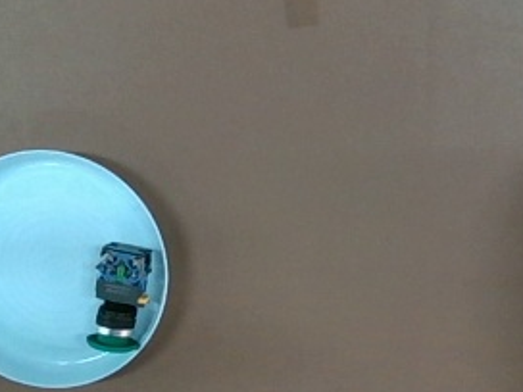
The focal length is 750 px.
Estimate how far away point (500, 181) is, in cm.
55.5
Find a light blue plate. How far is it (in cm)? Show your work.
Pixel: (22, 229)
Edges: (48, 150), (48, 387)
Span in pixels = 387 - 150 = 237 px
Real span ~ 18.3 cm
Distance = focal length * real span / span in pixels = 750 * 18.3 / 237 = 57.9 cm
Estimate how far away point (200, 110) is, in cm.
55.9
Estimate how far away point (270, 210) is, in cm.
56.7
